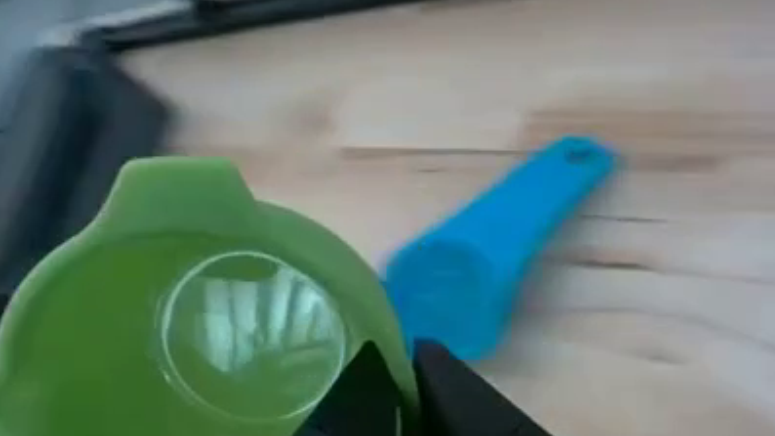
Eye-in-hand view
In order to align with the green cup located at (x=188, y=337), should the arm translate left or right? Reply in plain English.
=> left
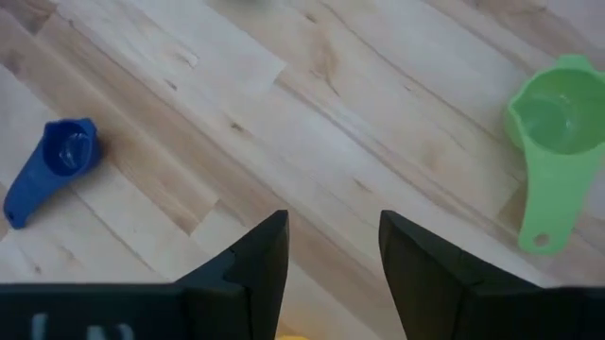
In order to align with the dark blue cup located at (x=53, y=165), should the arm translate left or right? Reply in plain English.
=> left
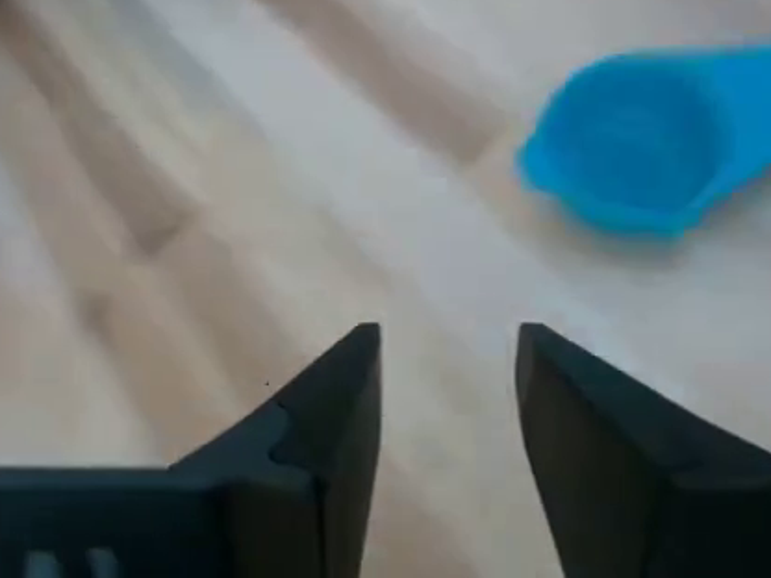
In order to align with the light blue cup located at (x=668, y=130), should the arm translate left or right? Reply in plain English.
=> right
